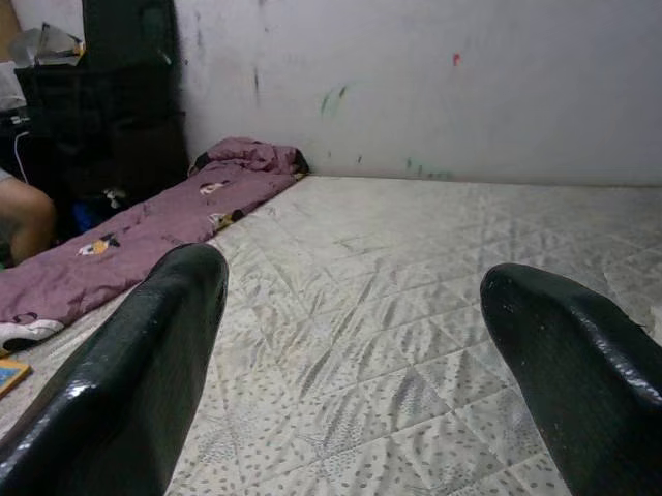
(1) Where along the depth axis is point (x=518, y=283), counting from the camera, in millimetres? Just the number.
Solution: 87
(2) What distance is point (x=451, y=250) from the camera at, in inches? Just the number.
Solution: 39.3
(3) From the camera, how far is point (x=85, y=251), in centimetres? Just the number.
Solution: 115.9
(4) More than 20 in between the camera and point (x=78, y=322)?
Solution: Yes.
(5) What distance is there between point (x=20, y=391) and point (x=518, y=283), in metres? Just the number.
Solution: 0.871
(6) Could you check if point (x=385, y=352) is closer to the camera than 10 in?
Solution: No.
